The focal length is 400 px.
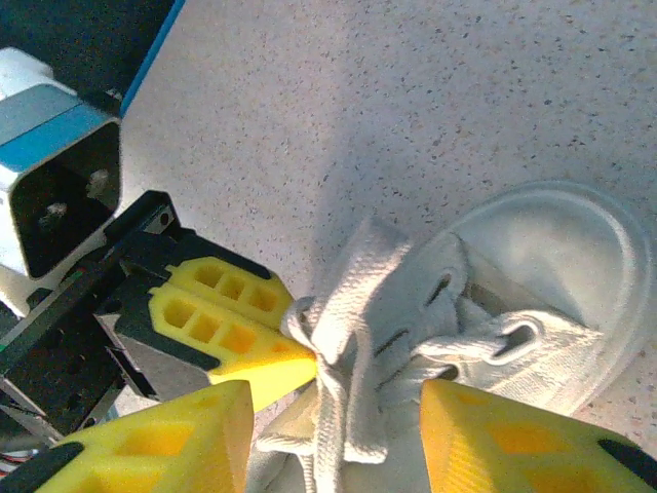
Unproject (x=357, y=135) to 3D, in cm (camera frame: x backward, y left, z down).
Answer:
(-29.0, -2.0, -8.3)

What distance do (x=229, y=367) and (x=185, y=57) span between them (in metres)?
0.470

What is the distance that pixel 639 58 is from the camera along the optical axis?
193mm

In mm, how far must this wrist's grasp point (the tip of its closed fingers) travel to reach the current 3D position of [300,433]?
77

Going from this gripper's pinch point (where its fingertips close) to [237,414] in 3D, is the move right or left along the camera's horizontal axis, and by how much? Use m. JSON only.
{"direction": "left", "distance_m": 0.020}

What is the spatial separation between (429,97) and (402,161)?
46mm

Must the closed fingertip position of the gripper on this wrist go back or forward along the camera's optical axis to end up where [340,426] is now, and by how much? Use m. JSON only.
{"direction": "forward", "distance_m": 0.052}

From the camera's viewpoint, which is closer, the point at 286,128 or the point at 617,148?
the point at 617,148

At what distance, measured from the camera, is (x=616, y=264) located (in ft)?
0.456

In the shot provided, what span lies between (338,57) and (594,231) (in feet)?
0.816

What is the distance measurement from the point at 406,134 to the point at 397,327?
0.146 metres

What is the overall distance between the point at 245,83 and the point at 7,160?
328 mm

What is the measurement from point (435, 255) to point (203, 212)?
0.264 m

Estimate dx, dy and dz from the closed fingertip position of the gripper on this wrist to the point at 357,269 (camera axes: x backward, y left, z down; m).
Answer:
(-0.031, -0.007, -0.029)

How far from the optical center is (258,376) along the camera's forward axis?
13.8 cm

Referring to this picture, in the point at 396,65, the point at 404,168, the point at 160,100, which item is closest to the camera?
the point at 404,168

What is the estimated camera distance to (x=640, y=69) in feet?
0.630

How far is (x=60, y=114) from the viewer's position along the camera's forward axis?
10.9 centimetres

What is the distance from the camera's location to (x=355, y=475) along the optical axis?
15.0 centimetres

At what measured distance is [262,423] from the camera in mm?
276

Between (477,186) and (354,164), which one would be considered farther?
(354,164)

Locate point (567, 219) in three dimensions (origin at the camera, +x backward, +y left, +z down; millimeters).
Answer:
(-149, -89, -12)

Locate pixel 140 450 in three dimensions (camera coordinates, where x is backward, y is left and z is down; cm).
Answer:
(-7.1, 3.4, 3.6)

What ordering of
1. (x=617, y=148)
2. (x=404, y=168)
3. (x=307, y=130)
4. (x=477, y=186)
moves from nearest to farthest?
(x=617, y=148) → (x=477, y=186) → (x=404, y=168) → (x=307, y=130)

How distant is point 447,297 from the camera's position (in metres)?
0.166

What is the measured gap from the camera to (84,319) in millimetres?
142

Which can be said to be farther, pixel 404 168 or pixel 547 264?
pixel 404 168
